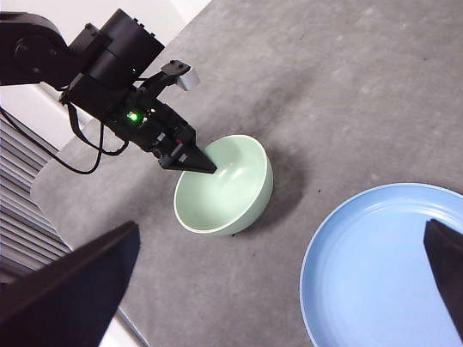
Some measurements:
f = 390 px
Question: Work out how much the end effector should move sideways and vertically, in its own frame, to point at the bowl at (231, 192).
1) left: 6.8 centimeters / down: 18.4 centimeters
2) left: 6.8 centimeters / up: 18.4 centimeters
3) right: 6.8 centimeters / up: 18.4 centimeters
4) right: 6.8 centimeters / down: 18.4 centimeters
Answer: 1

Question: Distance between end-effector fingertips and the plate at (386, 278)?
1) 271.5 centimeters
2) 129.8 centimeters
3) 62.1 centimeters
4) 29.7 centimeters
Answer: 4

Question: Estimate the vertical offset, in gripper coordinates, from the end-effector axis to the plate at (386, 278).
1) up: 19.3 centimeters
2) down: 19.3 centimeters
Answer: 2

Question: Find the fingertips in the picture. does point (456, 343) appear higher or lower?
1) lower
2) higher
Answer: 1

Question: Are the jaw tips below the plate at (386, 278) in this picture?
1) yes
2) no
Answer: 2

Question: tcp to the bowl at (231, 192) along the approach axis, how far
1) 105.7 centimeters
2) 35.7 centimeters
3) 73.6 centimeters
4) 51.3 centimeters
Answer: 2

